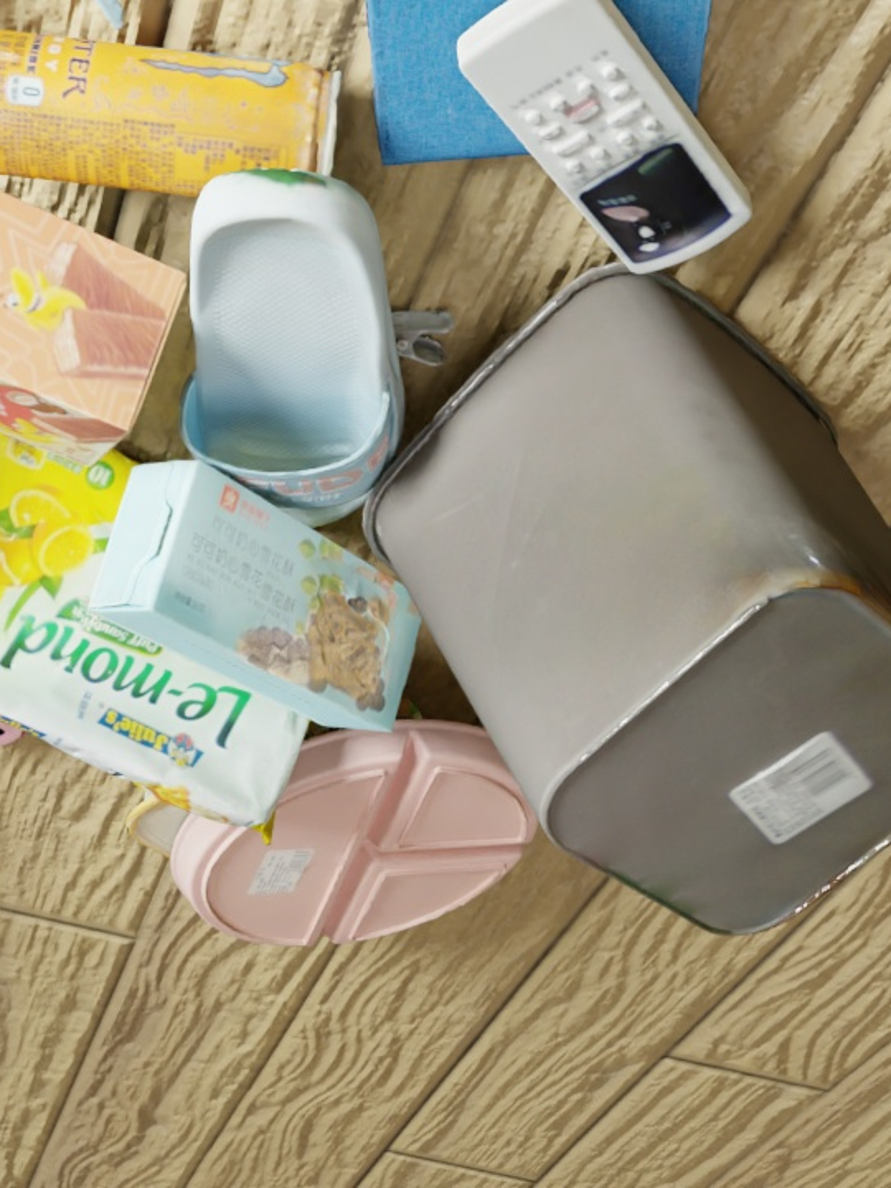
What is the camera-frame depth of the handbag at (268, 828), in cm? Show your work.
Edges: (128, 815), (422, 717)
Real size across the view ~ 18.5 cm
Size in the image = sqrt((422 - 128)**2 + (815 - 717)**2) = 310 px
Focal length ~ 1510 px
Depth = focal length * real size / size in the image = 1510 * 18.5 / 310 = 90.1 cm
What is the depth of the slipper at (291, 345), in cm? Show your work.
Edges: (312, 172), (312, 523)
Real size across the view ~ 15.8 cm
Size in the image = 523 - 172 = 351 px
Depth = focal length * real size / size in the image = 1510 * 15.8 / 351 = 68.0 cm
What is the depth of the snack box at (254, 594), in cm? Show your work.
Edges: (112, 523), (409, 668)
Real size across the view ~ 16.0 cm
Size in the image = sqrt((409 - 112)**2 + (668 - 523)**2) = 331 px
Depth = focal length * real size / size in the image = 1510 * 16.0 / 331 = 73.0 cm
